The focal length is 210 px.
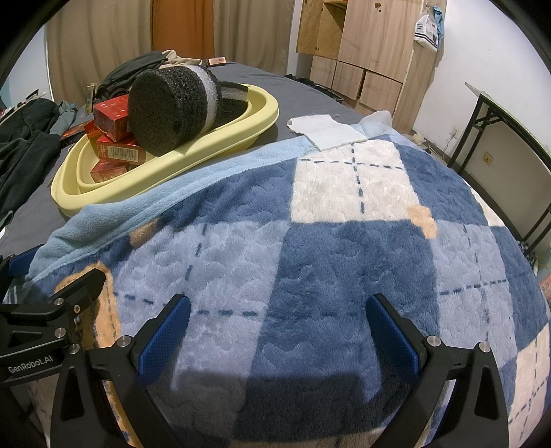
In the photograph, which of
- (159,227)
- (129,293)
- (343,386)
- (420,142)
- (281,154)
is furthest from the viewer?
(420,142)

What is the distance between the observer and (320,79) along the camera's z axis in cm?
166.1

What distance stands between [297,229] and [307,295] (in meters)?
0.044

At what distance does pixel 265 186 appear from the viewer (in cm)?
16.0

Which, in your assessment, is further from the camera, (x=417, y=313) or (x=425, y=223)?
(x=425, y=223)

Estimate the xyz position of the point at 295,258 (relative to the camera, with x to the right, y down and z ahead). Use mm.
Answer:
(11, 12, 124)

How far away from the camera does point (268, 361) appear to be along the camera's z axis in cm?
9.0

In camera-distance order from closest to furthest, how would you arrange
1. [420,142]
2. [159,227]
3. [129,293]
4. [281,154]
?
[129,293] < [159,227] < [281,154] < [420,142]

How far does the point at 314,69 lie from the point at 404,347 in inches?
93.18

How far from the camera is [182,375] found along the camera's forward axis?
0.271 ft

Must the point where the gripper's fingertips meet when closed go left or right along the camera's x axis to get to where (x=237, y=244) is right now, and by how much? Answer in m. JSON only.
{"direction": "left", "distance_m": 0.025}

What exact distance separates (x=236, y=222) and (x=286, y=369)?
0.095m

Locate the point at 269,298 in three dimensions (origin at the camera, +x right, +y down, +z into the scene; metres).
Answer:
(-0.004, 0.031, 0.110)

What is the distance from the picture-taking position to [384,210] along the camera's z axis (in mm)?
146

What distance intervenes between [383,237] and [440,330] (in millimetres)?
73

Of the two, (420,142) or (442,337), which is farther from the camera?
(420,142)

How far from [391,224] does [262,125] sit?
158 mm

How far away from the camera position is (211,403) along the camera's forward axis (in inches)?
2.99

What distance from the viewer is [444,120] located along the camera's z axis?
1174 mm

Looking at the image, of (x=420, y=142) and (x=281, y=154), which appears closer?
(x=281, y=154)

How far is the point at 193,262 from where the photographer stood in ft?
0.401

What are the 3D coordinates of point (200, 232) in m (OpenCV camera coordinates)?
(-0.050, -0.004, 0.135)

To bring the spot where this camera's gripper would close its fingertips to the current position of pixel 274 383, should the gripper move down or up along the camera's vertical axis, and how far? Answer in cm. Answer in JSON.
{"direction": "down", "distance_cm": 3.1}

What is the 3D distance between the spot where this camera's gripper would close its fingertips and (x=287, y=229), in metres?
0.043

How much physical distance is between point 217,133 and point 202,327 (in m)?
0.163

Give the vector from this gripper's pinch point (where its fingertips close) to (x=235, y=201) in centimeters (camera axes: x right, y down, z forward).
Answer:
(-3.1, -6.3, 2.2)

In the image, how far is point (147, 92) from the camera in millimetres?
120
